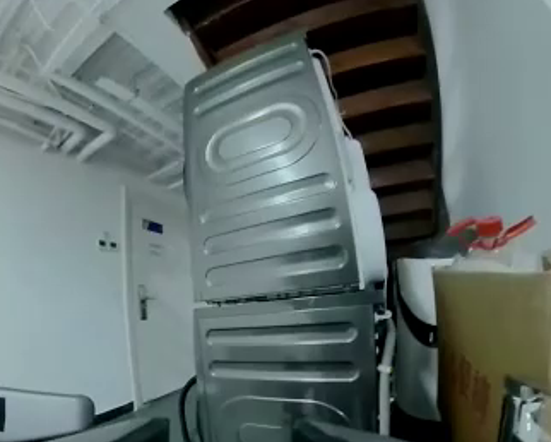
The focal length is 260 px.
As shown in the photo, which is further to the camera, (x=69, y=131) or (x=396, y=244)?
(x=396, y=244)

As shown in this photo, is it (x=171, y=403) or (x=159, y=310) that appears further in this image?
(x=159, y=310)

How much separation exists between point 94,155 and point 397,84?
246.2 cm

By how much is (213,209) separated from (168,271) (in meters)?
2.13

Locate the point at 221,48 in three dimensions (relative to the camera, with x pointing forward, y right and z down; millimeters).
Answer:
(1573, -300, -1116)

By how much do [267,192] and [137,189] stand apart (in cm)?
227.3

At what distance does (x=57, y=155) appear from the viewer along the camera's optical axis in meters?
1.74

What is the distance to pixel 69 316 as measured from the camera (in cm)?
145.5

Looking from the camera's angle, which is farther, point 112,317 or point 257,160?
point 112,317

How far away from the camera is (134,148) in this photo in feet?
7.96

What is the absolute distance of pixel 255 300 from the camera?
2.162 ft

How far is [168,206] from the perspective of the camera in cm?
287.1

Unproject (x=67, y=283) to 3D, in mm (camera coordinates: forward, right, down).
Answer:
(1529, -1565, 399)

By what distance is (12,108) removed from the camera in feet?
4.04

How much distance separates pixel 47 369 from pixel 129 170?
2013 millimetres

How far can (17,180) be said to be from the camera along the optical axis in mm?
1379

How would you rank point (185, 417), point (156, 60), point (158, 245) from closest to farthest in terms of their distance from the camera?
1. point (185, 417)
2. point (156, 60)
3. point (158, 245)

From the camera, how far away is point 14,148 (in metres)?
1.40

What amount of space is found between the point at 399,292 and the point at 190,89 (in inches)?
52.34

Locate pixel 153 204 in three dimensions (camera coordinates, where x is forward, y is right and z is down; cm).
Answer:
(265.2, -131.1, -22.1)

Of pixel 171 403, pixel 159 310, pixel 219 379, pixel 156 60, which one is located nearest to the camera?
pixel 219 379

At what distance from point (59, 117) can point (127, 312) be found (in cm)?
171.1

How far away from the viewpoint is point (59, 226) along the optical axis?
160.2 centimetres
